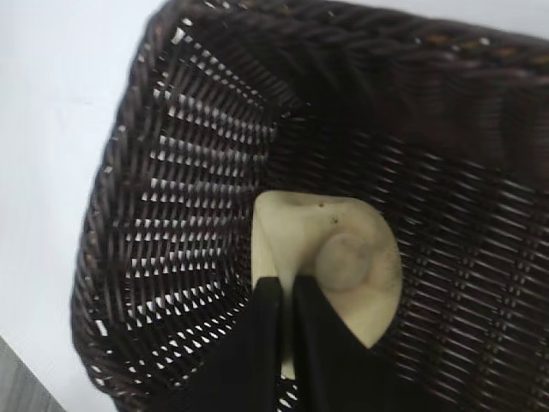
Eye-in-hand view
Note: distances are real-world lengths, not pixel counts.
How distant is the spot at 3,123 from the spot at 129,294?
That's roughly 0.245 m.

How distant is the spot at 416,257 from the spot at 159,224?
That's roughly 0.147 m.

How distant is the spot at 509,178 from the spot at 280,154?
That's roughly 0.130 m.

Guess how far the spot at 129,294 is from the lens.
0.251 m from the camera.

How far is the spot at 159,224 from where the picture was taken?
Looks like 0.258 m.

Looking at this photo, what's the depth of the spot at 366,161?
About 0.255 m from the camera.

